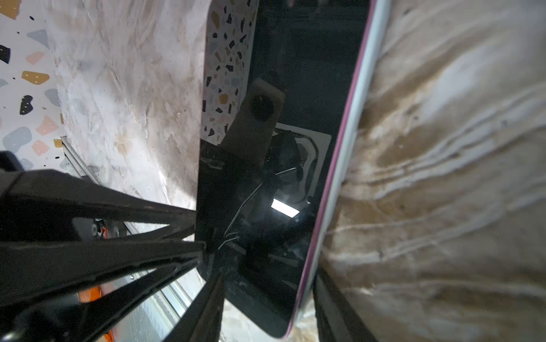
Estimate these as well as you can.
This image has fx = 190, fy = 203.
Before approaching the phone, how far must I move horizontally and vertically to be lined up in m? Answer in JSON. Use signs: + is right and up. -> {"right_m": 0.002, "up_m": 0.045}
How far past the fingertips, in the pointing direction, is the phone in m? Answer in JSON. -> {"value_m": 0.018}
